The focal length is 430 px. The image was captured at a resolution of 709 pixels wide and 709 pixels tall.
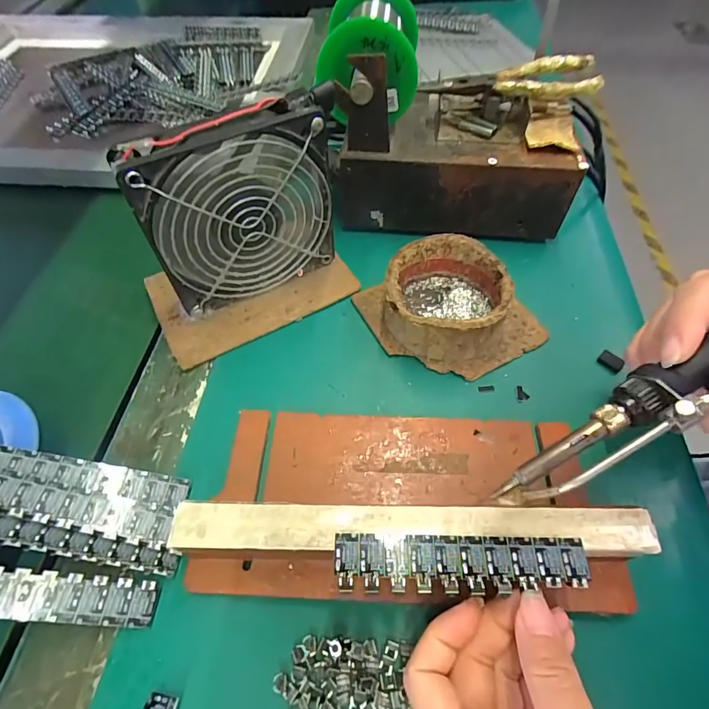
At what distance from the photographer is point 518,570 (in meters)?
0.183

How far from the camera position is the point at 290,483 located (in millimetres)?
239

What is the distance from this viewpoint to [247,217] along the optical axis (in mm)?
267

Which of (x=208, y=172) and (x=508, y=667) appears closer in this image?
(x=508, y=667)

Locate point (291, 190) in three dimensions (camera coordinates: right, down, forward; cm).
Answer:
(-4.0, -10.4, 26.8)

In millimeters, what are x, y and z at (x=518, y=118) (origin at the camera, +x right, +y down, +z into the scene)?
(125, -180, 325)

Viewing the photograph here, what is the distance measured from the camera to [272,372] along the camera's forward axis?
11.44 inches

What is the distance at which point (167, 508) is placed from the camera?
23.0 centimetres

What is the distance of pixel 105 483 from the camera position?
0.225 m

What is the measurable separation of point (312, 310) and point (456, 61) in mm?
459

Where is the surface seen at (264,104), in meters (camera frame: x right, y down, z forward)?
(-0.051, -0.143, 0.243)

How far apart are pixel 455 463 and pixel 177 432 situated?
0.171 metres

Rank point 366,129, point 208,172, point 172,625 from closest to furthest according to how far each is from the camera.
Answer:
point 172,625
point 208,172
point 366,129

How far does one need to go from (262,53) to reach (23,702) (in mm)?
682

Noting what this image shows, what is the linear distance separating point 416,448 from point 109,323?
24.8 centimetres

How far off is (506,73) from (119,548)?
39.1 centimetres

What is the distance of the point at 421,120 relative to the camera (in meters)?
0.337

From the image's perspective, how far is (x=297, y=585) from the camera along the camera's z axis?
210mm

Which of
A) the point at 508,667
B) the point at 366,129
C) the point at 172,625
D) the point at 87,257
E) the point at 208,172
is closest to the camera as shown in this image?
the point at 508,667

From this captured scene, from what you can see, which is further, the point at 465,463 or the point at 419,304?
the point at 419,304

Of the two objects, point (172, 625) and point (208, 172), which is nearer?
point (172, 625)

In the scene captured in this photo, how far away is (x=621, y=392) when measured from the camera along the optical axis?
182 mm

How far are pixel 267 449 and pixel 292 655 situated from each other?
103mm
